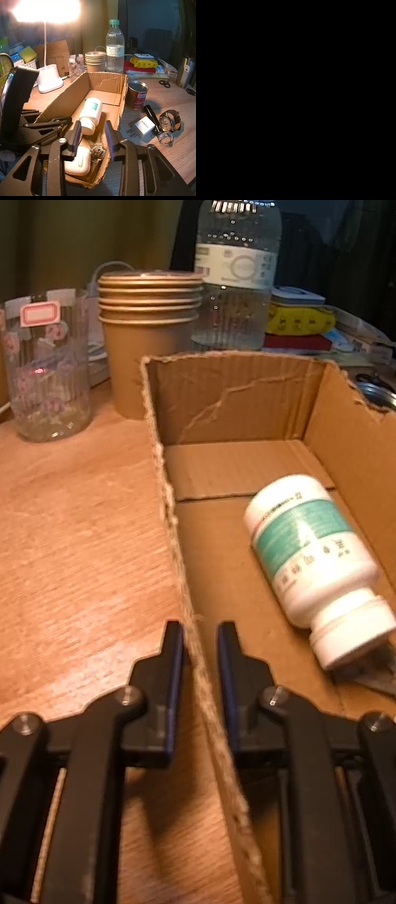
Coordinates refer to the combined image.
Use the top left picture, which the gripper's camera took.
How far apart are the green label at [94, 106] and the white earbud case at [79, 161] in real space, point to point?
The vector from the green label at [94, 106] to the white earbud case at [79, 161] has a length of 4.5 inches.
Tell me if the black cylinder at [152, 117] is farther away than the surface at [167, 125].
yes
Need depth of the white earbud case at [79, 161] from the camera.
The white earbud case at [79, 161] sits 4.6 inches from the camera.
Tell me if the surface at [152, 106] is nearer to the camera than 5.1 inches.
no
